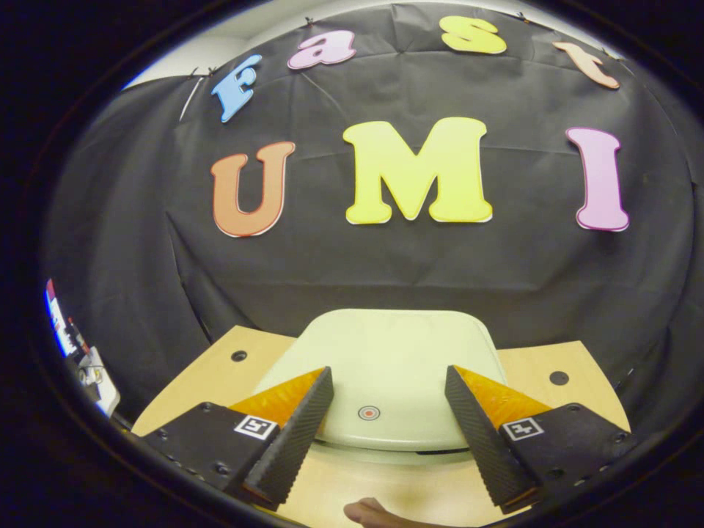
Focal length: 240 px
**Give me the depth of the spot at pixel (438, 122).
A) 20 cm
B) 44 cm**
B

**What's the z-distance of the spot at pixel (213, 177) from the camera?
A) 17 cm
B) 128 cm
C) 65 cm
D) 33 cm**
C

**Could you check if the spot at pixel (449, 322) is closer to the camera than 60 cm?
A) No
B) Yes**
B

